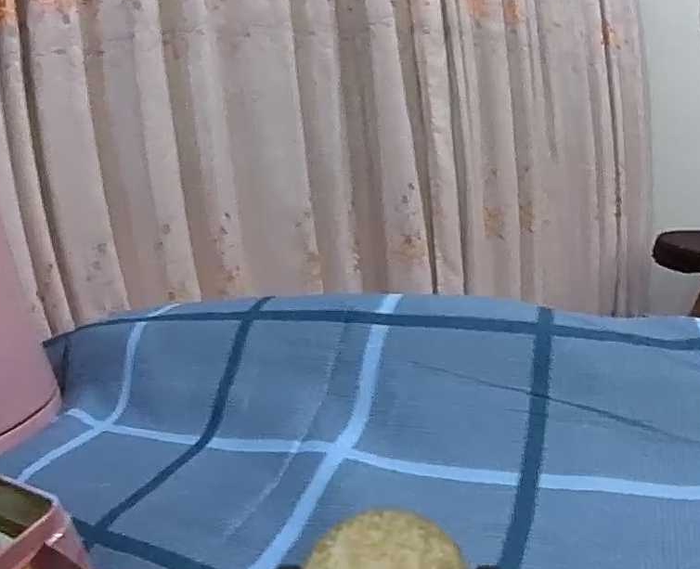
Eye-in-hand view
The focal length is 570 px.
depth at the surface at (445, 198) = 151cm
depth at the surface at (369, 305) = 39cm
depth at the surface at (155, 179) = 107cm
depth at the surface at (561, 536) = 22cm
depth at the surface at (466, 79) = 154cm
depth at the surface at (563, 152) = 194cm
